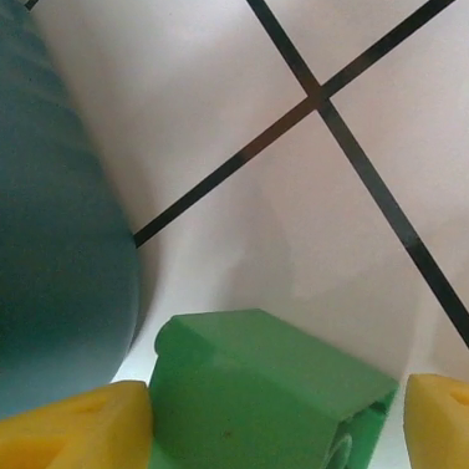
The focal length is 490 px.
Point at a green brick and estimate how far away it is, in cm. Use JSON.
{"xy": [269, 417], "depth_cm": 8.2}
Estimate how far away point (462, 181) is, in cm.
10.3
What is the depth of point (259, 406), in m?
0.083
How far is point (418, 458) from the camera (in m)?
0.085
